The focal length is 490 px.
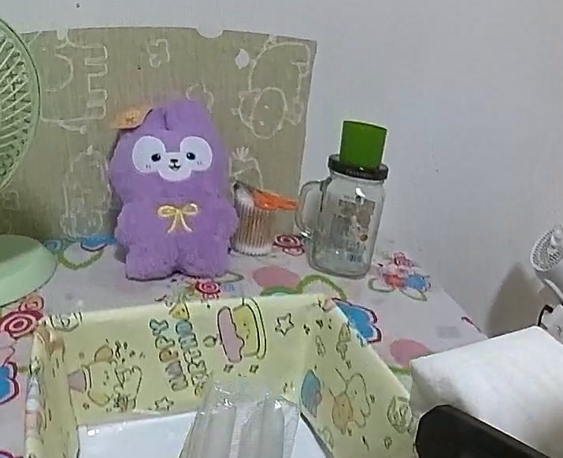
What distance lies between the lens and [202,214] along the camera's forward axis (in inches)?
21.09

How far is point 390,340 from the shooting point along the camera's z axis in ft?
1.565

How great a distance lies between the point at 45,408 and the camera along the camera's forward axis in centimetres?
20.7

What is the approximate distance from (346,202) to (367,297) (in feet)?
0.368

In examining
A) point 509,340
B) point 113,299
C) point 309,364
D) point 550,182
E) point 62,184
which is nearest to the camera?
point 509,340

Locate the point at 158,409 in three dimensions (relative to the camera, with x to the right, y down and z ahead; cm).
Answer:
(-8.4, 12.2, 30.8)

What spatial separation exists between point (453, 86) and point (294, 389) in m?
0.569

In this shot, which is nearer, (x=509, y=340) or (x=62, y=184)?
(x=509, y=340)

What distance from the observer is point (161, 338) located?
11.63 inches

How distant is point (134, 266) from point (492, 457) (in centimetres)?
47.7

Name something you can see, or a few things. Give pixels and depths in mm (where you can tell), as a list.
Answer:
- purple plush toy (174, 200): 525 mm
- glass jar (346, 215)
- yellow cartoon-print box (209, 365): 315 mm

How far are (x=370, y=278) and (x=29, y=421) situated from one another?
478 mm

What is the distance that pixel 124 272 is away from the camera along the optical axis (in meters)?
0.539

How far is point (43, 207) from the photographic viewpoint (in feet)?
1.966

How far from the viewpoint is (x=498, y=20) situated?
2.257ft

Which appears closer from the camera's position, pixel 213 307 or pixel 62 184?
pixel 213 307

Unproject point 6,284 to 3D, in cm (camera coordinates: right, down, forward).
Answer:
(-29.1, 4.6, 45.8)

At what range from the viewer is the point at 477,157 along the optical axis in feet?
2.519
